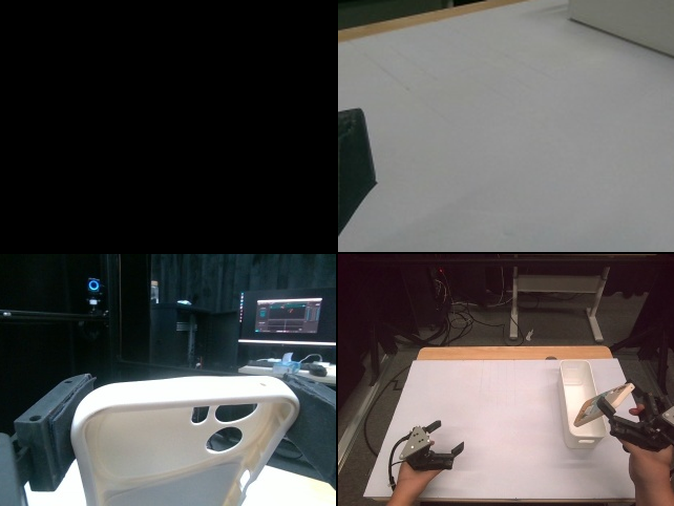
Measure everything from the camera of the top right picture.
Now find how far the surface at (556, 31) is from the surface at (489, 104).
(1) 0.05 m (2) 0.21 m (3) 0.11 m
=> 2
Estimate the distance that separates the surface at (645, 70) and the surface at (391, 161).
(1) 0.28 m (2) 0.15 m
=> 1
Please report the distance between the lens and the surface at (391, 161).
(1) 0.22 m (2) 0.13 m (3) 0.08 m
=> 1
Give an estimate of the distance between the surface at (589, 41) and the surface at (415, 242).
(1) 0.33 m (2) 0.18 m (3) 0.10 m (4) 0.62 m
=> 1
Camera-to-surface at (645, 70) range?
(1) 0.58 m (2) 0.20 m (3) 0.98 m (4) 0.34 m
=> 4
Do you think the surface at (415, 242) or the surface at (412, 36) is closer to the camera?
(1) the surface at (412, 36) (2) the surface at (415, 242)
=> 2
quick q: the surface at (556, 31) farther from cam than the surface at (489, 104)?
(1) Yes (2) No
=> 1
